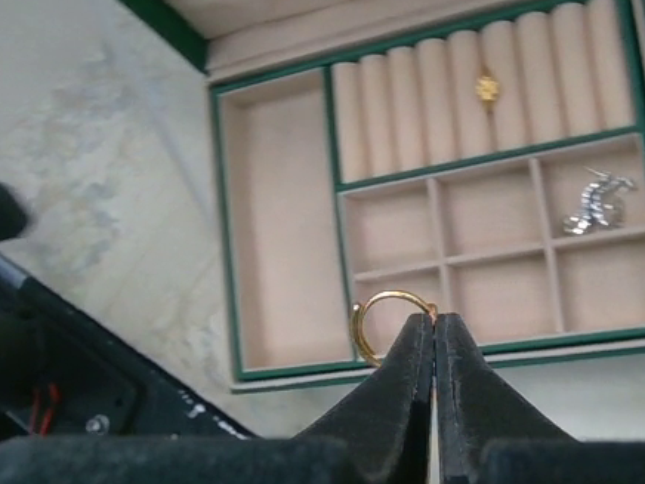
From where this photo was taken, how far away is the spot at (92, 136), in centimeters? 48.2
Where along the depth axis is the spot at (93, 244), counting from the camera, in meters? 0.472
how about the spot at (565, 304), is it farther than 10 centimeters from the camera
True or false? true
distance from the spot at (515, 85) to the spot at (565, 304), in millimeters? 103
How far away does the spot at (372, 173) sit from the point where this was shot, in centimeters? 31.6
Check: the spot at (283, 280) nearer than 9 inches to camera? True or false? false
